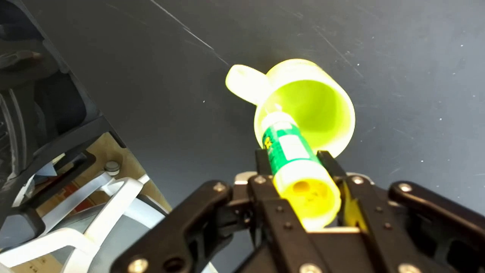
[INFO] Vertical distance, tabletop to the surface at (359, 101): 0 cm
